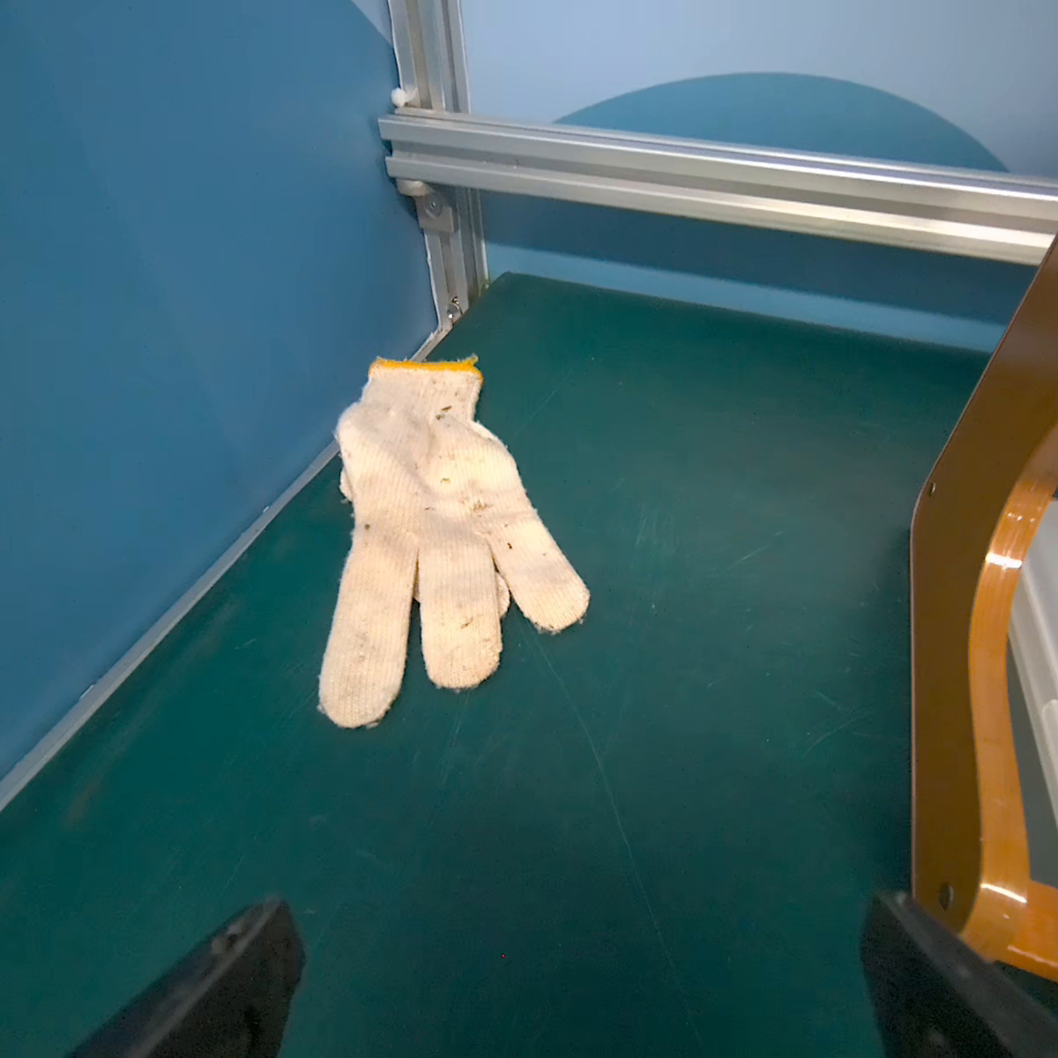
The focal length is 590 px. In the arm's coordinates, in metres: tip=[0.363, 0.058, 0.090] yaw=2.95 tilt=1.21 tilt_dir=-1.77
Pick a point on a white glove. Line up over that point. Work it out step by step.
White glove: at (440, 531)
Where the gripper would land: (576, 1002)
Offset right in the picture ≈ -0.055 m
Offset up in the picture ≈ 0.149 m
Picture right, in the arm's axes = (cos(yaw), sin(yaw)) = (cos(2.95), sin(2.95)) = (-0.982, 0.190)
Picture up, in the arm's axes = (-sin(yaw), cos(yaw)) = (-0.190, -0.982)
Move = offset right × picture right + offset up × picture up = -0.055 × (-0.982, 0.190) + 0.149 × (-0.190, -0.982) = (0.026, -0.157) m
Target = tip + move = (0.363, 0.058) + (0.026, -0.157) = (0.389, -0.099) m
Length of the move = √(0.026² + (-0.157)²) = 0.159 m
Lined up already (within 0.02 m)? 0.159 ≥ 0.02, so no
